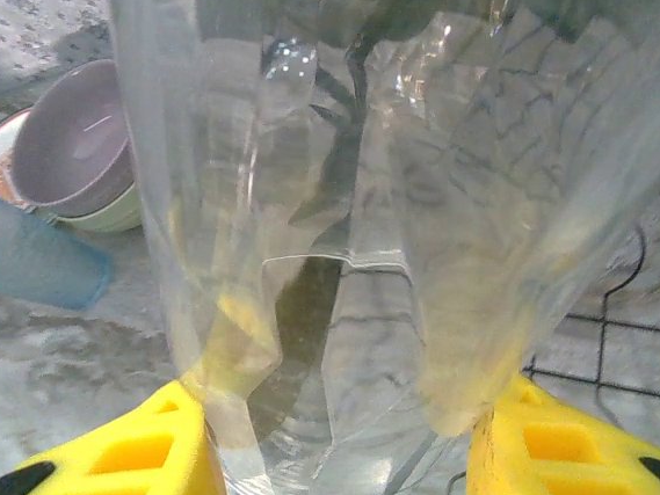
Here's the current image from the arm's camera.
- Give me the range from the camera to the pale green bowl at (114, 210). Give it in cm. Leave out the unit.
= 41.3
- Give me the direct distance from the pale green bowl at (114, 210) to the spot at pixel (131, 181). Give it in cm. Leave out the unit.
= 3.3
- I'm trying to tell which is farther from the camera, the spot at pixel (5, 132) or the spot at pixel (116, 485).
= spot at pixel (5, 132)
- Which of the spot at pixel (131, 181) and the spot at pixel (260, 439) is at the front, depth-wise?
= spot at pixel (260, 439)
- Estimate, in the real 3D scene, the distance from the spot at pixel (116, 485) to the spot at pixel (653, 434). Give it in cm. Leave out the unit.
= 7.9
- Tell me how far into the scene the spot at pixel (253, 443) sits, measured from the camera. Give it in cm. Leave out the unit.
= 6.1
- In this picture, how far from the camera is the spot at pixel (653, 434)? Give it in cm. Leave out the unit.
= 6.8
